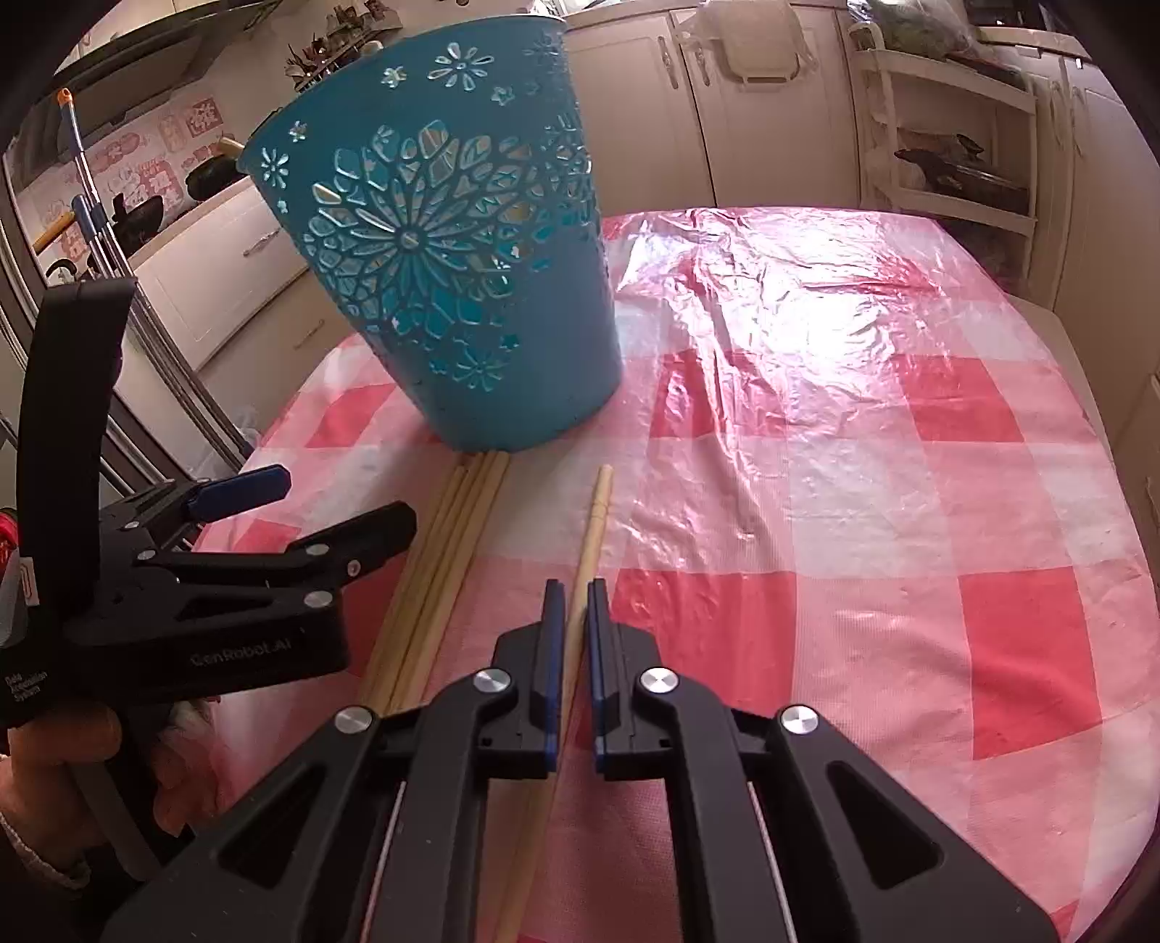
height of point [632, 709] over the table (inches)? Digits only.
1.4

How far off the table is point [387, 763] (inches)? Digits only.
2.2

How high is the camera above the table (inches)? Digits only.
4.7

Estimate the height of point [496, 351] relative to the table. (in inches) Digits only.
1.9

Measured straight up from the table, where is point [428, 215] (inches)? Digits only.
4.0

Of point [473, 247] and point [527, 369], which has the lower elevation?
point [527, 369]

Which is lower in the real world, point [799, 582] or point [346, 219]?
point [799, 582]

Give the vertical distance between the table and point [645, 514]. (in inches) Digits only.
0.0

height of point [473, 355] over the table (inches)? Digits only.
1.9

